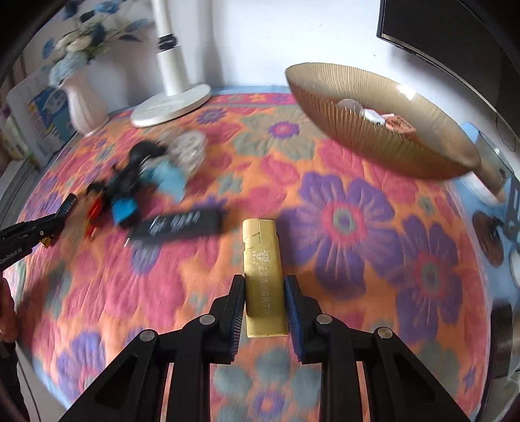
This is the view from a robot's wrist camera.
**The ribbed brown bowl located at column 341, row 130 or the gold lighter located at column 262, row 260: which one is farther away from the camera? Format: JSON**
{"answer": "ribbed brown bowl"}

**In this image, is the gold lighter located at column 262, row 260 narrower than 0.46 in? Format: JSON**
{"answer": false}

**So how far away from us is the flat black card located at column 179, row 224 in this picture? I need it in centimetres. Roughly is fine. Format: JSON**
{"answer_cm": 14}

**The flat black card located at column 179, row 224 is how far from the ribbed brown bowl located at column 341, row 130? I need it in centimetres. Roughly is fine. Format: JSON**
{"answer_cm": 15}

